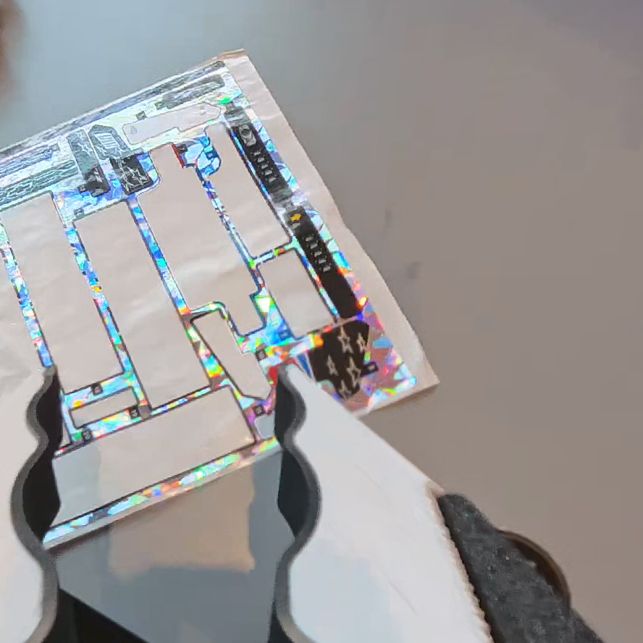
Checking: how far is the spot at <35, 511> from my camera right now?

8.6 cm

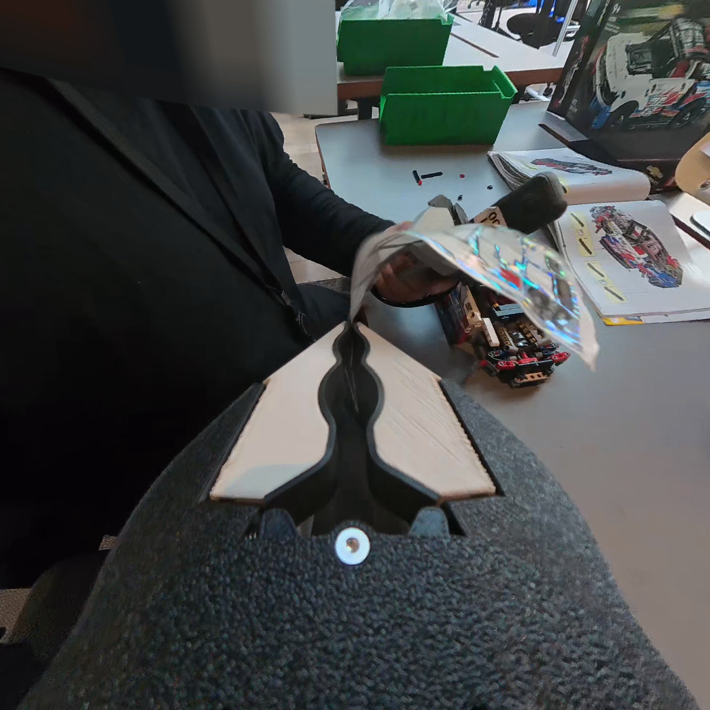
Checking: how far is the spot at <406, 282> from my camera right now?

31.7 cm

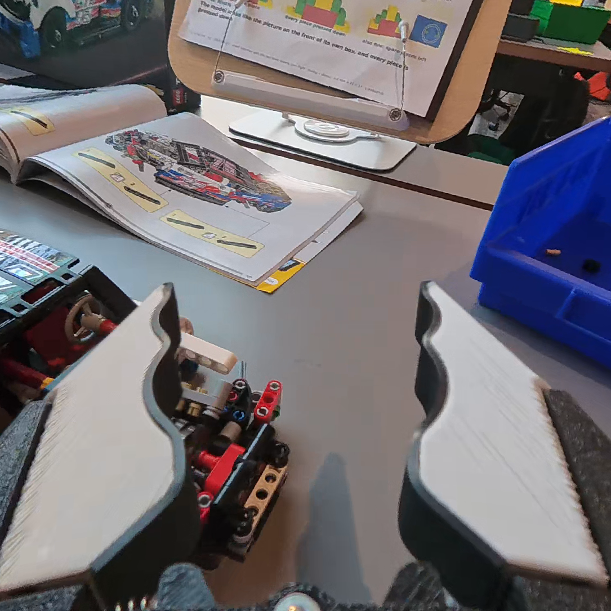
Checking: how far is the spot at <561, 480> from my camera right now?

7.2 cm

